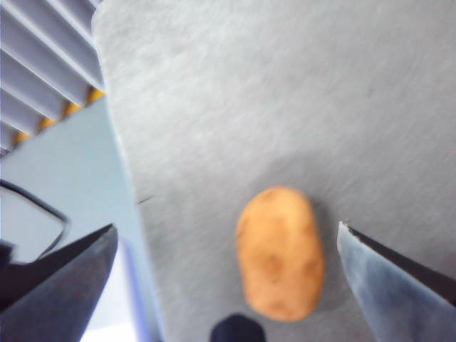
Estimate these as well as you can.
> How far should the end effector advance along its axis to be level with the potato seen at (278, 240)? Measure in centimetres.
About 7 cm along the axis.
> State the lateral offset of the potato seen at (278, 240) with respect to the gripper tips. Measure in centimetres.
Best guess: 3 cm to the right.
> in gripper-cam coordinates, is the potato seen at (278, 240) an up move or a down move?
Down, in the image.
